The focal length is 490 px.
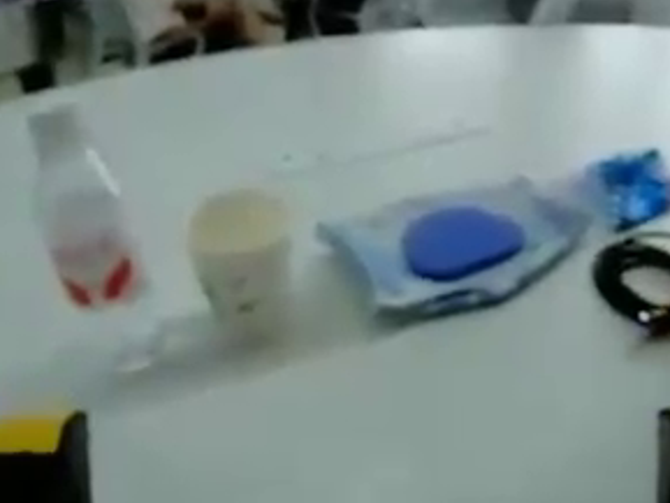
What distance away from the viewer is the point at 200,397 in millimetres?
285

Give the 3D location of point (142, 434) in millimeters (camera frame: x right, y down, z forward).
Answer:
(-114, 109, 261)

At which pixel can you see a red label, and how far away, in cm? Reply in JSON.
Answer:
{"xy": [98, 276], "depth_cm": 25.1}

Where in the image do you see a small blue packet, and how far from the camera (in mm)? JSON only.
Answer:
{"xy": [634, 181], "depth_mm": 441}

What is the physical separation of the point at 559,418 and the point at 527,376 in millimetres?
37

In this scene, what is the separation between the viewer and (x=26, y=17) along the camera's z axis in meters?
2.94

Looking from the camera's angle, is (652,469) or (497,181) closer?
(652,469)

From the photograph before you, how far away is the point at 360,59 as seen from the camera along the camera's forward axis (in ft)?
2.96

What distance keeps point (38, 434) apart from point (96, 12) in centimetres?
297.8

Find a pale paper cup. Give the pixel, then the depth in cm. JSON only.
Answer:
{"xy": [242, 253], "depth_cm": 27.7}

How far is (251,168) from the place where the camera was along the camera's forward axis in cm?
53.1

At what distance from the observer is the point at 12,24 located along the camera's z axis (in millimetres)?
2942

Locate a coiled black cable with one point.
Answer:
(657, 281)

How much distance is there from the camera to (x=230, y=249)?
0.30 meters

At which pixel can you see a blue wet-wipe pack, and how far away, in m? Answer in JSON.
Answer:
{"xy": [462, 242], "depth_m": 0.387}

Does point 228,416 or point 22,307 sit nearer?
point 228,416

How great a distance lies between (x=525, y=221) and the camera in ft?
1.35

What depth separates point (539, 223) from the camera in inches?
15.94

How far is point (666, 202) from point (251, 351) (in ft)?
1.40

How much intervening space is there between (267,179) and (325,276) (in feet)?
0.56

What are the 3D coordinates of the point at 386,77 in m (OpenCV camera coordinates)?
(0.085, -0.295, 0.799)
